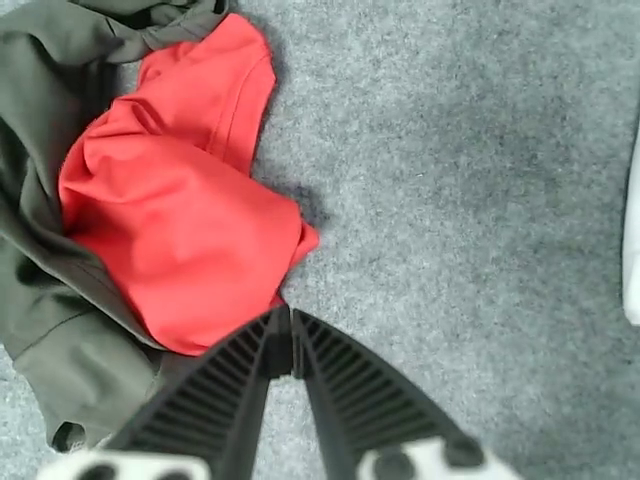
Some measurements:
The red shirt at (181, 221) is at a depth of 20.5 centimeters.
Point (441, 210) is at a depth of 23.0 centimeters.
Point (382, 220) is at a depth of 23.4 centimeters.
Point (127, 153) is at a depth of 20.2 centimeters.
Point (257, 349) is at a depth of 11.0 centimeters.
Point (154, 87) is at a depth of 21.6 centimeters.
